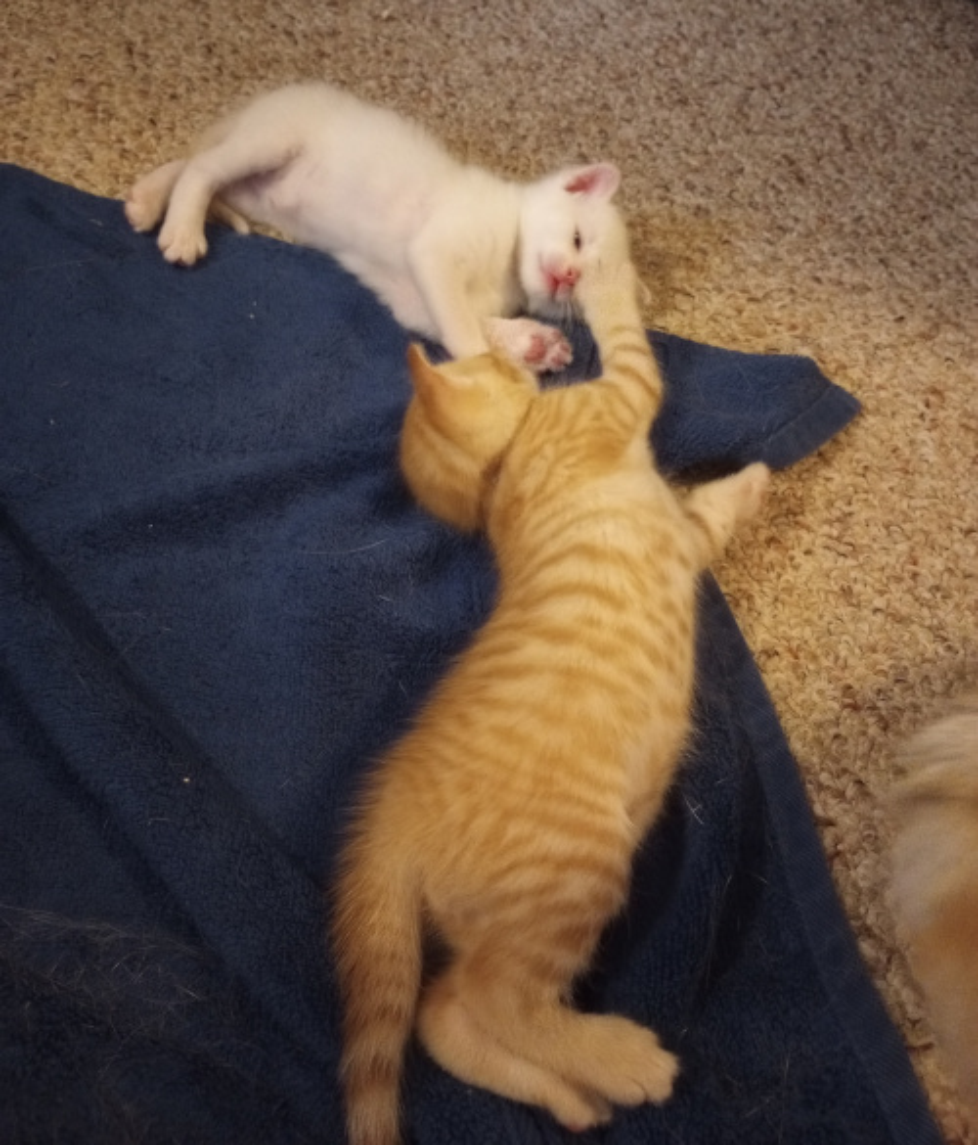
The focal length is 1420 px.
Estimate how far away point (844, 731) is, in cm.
57.4
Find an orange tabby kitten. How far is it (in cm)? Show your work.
Position in the image: (529, 738)
Opposite edges: (396, 1138), (607, 269)
Apparent size = sqrt((607 - 396)**2 + (1138 - 269)**2) = 894 px
Physical size ~ 31.0 cm
Depth = focal length * physical size / apparent size = 1420 * 31.0 / 894 = 49.2 cm
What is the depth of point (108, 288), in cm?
64.4
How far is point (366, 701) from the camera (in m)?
0.56
